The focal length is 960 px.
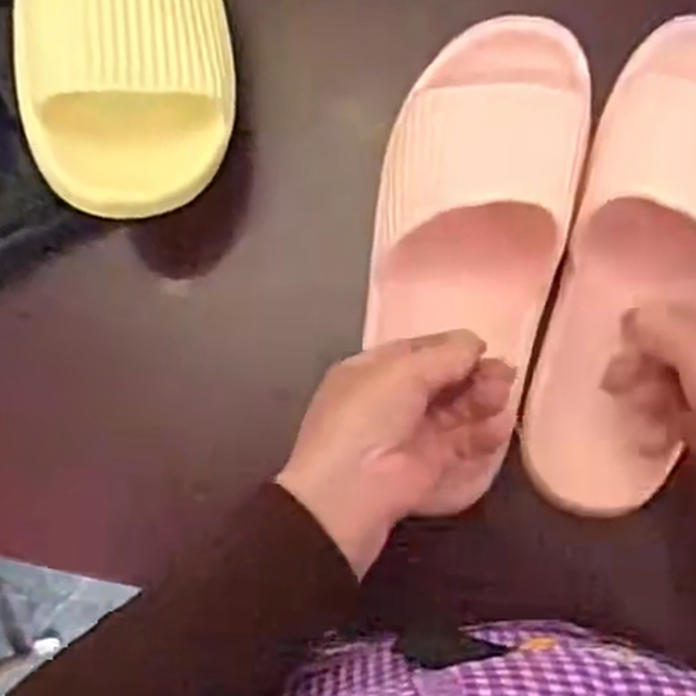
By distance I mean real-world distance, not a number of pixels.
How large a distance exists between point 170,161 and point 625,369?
25.4cm

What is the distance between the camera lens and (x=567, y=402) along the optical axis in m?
0.500

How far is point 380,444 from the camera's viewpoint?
1.391ft

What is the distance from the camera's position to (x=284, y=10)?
0.599 meters

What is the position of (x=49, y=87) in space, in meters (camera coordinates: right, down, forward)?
(-0.141, -0.121, 0.473)

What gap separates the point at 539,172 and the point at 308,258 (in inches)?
8.14

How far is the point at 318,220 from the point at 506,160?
182mm

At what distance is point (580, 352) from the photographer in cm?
50.8

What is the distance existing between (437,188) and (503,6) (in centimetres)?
14.1

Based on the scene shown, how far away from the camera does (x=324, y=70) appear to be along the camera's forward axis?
2.020ft

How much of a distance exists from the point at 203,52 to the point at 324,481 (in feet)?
0.774

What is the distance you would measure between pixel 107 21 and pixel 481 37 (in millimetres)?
194

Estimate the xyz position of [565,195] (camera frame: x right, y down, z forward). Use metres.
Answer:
(0.110, -0.075, 0.501)

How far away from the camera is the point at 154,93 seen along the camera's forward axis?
1.632ft

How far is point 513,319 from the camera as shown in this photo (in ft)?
1.667

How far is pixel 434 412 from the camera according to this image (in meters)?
0.472

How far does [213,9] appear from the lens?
0.513 metres

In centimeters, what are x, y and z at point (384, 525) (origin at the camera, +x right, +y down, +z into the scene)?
(1.6, 8.0, 42.2)
